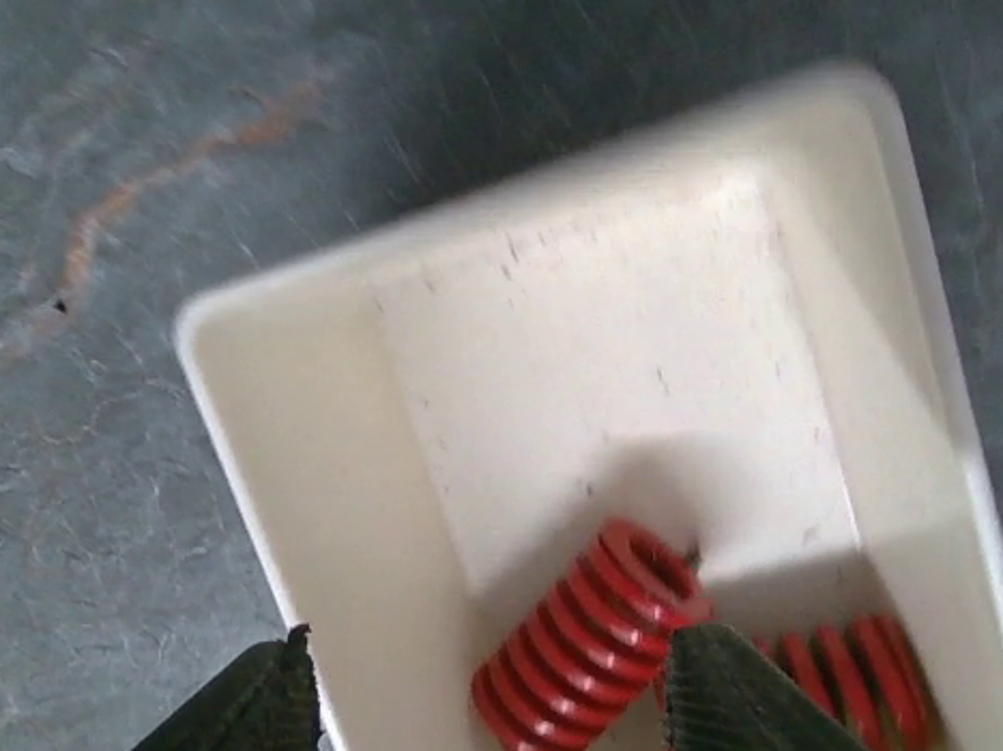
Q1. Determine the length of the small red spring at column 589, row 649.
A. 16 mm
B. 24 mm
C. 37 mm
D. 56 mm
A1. D

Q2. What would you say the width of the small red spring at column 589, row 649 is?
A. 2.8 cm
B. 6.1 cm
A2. A

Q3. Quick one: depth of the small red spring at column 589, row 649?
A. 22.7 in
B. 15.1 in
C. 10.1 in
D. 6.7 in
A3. D

